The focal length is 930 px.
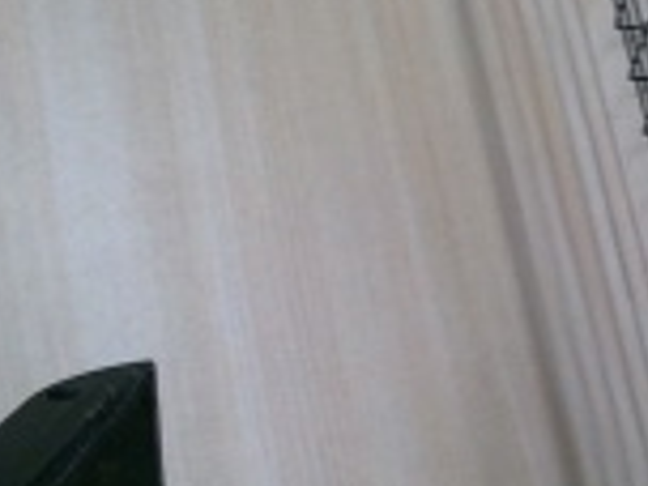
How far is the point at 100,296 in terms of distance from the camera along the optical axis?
0.219m

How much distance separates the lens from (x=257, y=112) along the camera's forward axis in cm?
22.5

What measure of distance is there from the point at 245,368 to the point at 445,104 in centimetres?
7.6

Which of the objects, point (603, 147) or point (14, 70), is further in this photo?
point (14, 70)

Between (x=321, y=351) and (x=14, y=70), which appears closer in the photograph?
(x=321, y=351)

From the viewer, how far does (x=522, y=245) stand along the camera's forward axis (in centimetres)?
20.7

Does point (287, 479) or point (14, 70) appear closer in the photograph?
point (287, 479)

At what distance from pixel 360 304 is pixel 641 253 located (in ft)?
0.211

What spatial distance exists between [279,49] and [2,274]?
0.084m

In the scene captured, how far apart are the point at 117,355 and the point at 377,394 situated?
0.060 meters

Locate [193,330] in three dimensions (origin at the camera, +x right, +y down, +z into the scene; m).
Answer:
(-0.029, 0.020, 0.214)

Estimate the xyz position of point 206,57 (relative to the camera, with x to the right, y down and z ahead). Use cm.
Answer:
(-2.7, -4.4, 23.1)

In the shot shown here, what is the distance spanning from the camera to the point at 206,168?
0.224m

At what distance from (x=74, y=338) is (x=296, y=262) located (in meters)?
0.054

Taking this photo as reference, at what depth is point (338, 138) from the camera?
221 mm

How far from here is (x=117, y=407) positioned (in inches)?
3.40

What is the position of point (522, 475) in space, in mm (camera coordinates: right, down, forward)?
(43, 50, 194)

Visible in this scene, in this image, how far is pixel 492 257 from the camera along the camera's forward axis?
0.681ft

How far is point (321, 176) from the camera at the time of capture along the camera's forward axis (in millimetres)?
219

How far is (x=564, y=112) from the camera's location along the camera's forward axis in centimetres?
21.4

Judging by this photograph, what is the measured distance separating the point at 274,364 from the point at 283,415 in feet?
0.038
